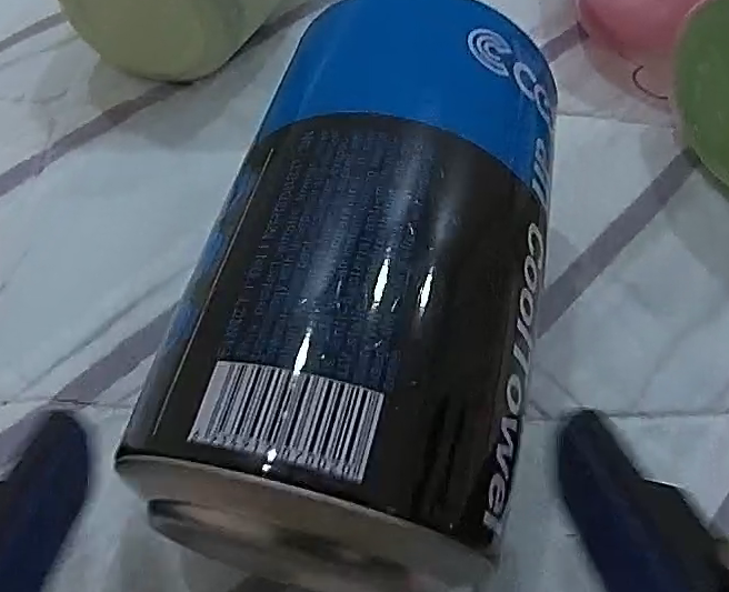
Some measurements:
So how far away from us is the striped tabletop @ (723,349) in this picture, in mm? About 159 mm
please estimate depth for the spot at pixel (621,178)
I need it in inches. About 7.3 in
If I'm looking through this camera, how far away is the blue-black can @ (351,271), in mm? About 96 mm
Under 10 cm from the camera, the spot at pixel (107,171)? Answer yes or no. No
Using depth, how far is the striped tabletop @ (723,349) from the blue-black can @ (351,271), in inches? About 4.5 in
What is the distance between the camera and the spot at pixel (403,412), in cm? About 8.8 cm
